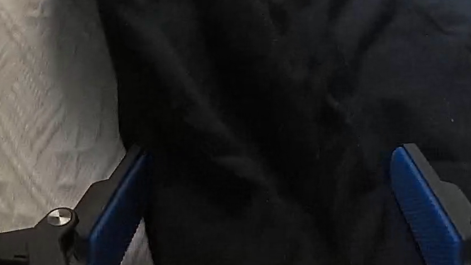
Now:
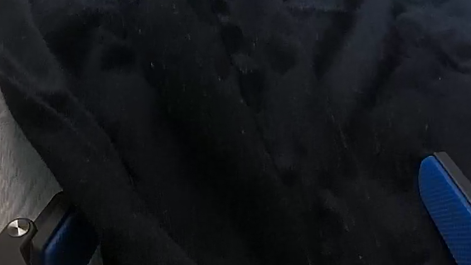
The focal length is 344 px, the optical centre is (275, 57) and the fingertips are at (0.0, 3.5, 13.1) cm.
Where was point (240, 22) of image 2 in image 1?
out of view
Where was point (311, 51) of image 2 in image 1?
[325, 0]
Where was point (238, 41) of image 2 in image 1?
out of view
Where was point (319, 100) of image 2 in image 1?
[329, 36]
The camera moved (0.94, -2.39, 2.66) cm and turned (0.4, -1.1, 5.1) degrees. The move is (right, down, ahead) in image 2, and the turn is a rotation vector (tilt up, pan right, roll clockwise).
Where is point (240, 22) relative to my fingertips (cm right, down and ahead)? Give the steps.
Match in image 1: out of view, so can't triangulate
Estimated depth ~ 11.3 cm
Right of the camera = (x - centre x) * depth / focal length = (240 - 275) * 11.3 / 344 = -1.1 cm
Down from the camera = (y - centre y) * depth / focal length = (22 - 57) * 11.3 / 344 = -1.1 cm
Offset = (right, down, depth) - fingertips = (-1.1, -1.1, 11.3) - (0.0, 3.5, 13.1) = (-1.1, -4.6, -1.8) cm
Between the fingers? no
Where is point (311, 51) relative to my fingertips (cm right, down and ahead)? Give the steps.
Match in image 1: (325, 0)
Lens distortion: small
Corrected for the turn = (325, 0) rotated by (-0.4, 1.1, -5.1) degrees = (327, -2)
Parallax in y = -2 - 51 = -53 px
Pixels from centre = -2 - 57 = -59 px
Depth = (focal length * move down - pixels from centre * move ahead) / parallax = (344 * (-2.39) - (-59) * 2.66) / (-53) = (-822.16 - (-156.94)) / (-53) = -665.22 / (-53) = 12.6 cm
Right of the camera = (x - centre x) * depth / focal length = (311 - 275) * 12.6 / 344 = 1.3 cm
Down from the camera = (y - centre y) * depth / focal length = (51 - 57) * 12.6 / 344 = -0.2 cm
Offset = (right, down, depth) - fingertips = (1.3, -0.2, 12.6) - (0.0, 3.5, 13.1) = (1.3, -3.7, -0.5) cm
Between the fingers? no
